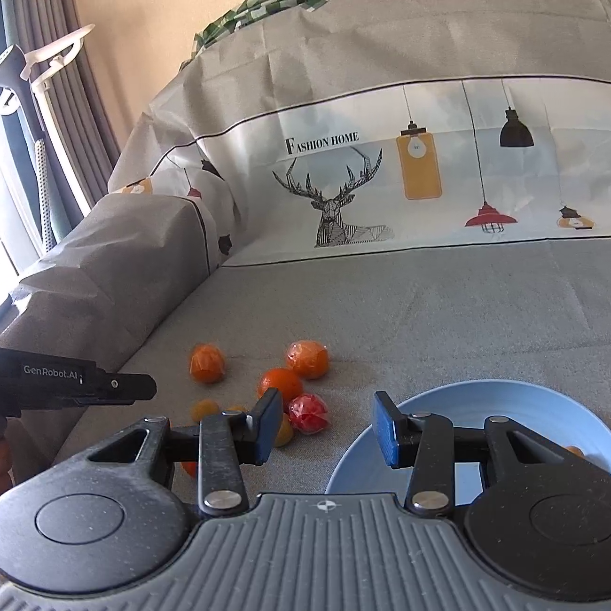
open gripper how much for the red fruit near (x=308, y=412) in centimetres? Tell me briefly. Around 3.0 cm, I'd say.
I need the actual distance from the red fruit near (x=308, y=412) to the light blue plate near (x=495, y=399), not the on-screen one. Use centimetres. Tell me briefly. Just about 13.9 cm.
